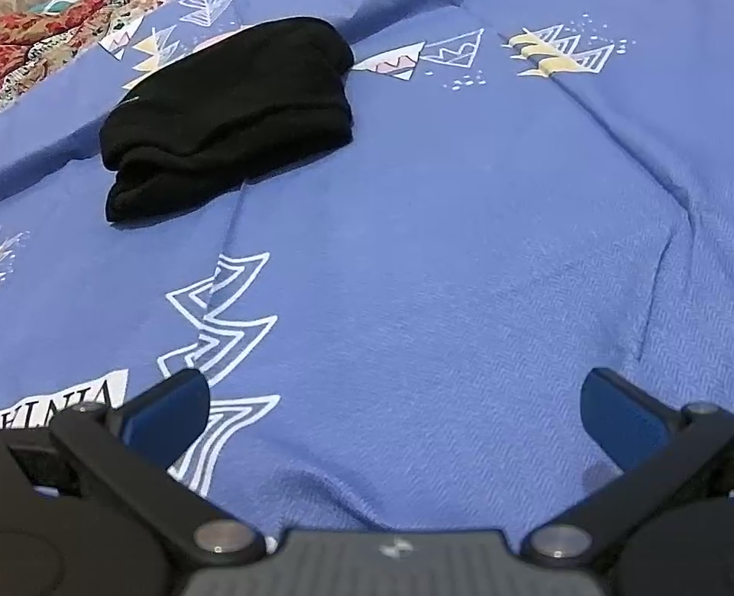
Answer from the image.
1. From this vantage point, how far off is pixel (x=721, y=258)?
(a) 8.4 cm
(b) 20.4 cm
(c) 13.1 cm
b
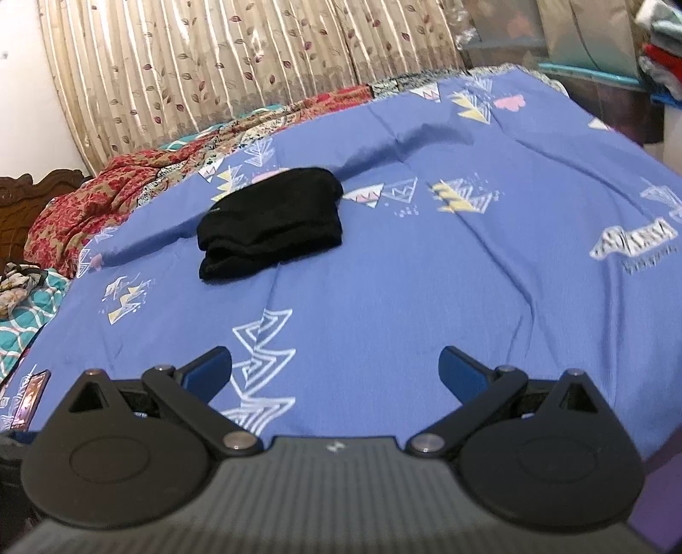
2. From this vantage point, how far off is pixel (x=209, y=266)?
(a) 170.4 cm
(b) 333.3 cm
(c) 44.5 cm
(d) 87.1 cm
c
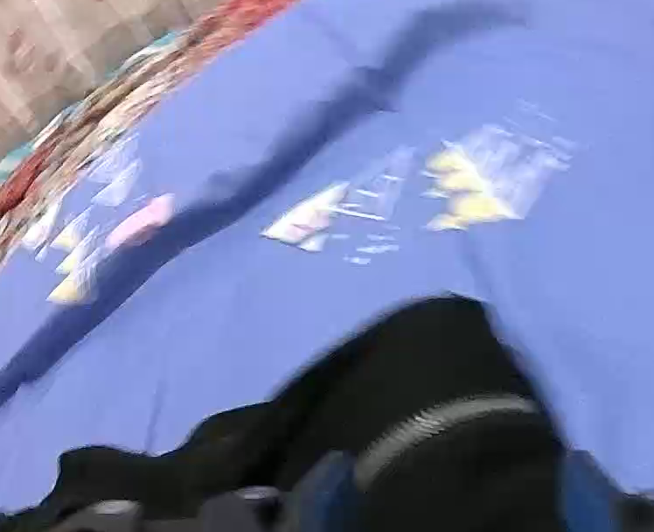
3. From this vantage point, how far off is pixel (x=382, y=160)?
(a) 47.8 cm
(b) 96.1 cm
a
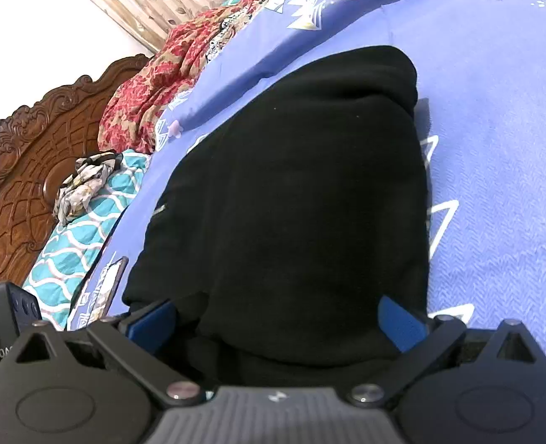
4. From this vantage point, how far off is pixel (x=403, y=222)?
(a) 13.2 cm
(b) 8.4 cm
a
